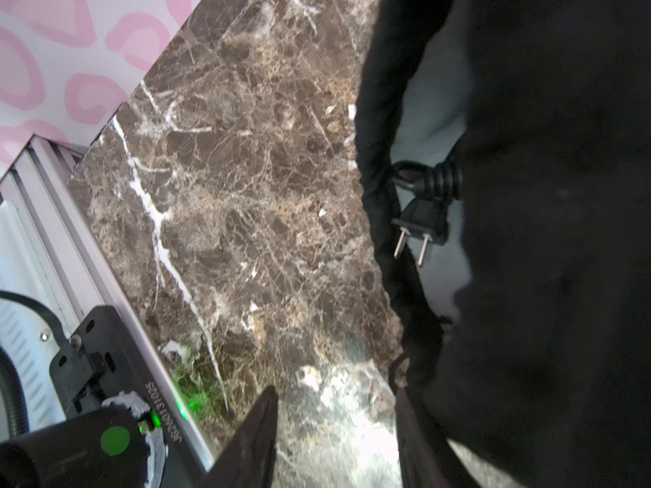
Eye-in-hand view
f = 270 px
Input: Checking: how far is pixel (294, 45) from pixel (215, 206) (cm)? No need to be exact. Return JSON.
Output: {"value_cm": 13}
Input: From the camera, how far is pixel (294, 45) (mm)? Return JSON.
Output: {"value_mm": 211}
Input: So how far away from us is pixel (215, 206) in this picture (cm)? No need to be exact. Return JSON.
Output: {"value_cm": 21}
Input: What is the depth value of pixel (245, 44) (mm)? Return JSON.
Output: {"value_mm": 228}
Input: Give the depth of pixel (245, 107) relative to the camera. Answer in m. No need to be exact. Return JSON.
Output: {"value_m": 0.22}
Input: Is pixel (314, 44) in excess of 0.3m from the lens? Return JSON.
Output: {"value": false}
